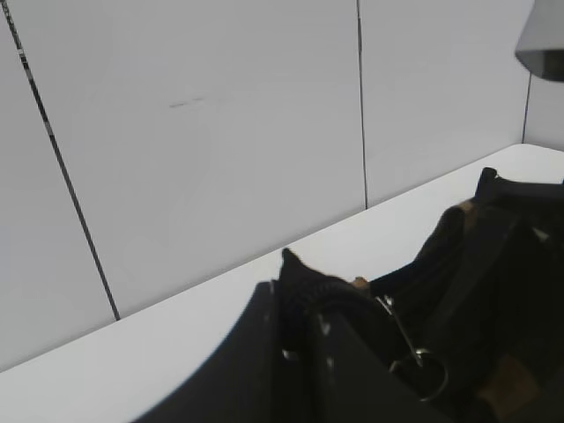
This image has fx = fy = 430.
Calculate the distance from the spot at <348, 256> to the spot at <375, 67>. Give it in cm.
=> Close to 27.7 cm.
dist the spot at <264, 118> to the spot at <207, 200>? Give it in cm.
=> That's roughly 13.1 cm.
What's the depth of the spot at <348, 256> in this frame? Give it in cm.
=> It's roughly 58.5 cm from the lens.
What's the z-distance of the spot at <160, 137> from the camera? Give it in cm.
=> The spot at <160, 137> sits about 50.8 cm away.
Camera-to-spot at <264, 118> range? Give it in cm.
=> Estimated at 56.8 cm.
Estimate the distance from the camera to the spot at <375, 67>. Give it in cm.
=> Approximately 63.3 cm.
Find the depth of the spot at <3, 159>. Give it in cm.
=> Around 43.7 cm.
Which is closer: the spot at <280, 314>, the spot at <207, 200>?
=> the spot at <280, 314>
